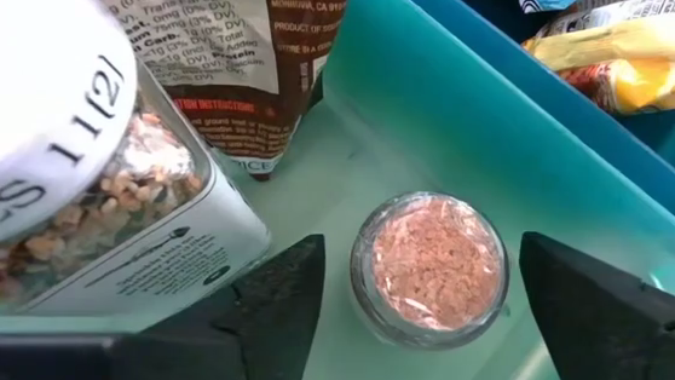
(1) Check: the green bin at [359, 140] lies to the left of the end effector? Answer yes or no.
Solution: yes
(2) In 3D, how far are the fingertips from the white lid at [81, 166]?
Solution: 8.0 cm
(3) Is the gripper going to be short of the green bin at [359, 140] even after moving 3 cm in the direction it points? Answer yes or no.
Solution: yes
